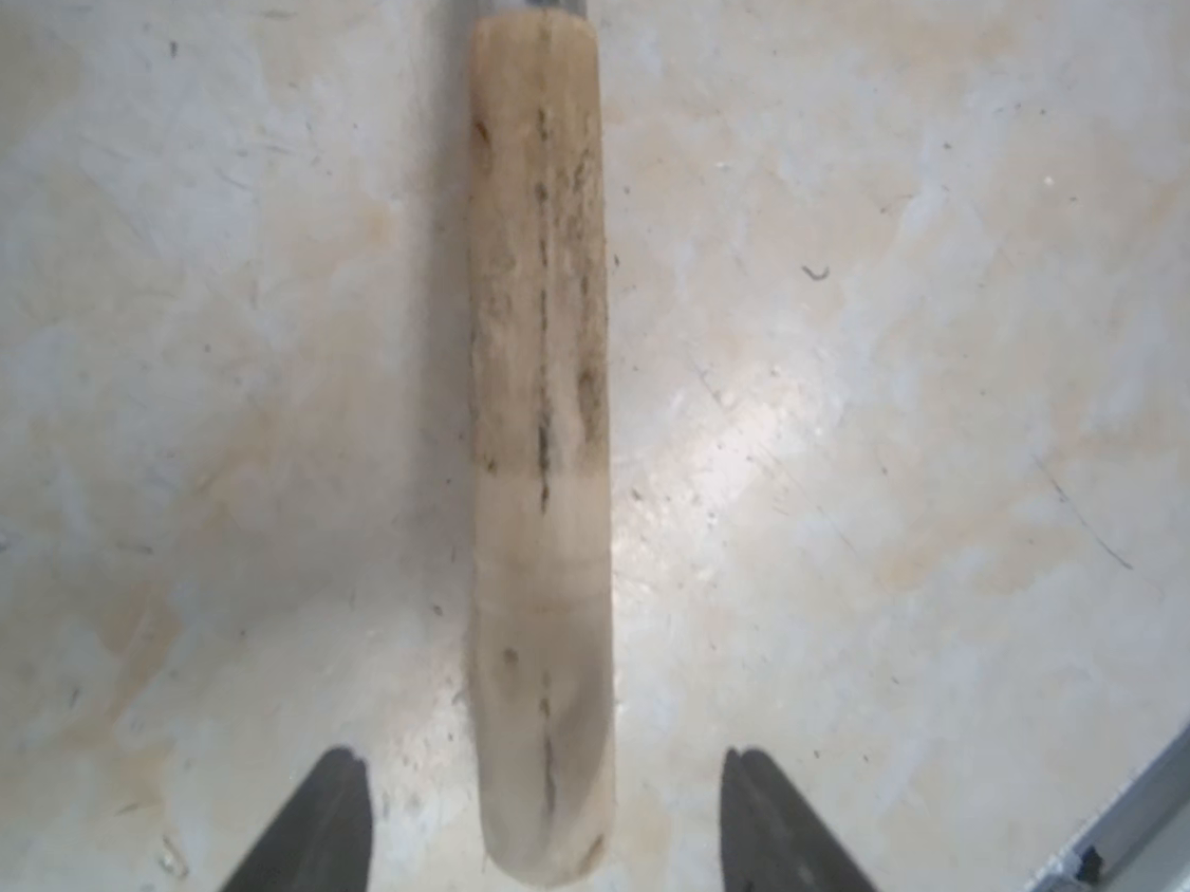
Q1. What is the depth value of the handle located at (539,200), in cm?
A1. 10.2 centimeters

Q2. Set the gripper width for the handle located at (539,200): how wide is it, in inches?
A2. 0.8 inches

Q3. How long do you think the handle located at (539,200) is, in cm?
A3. 12.8 centimeters

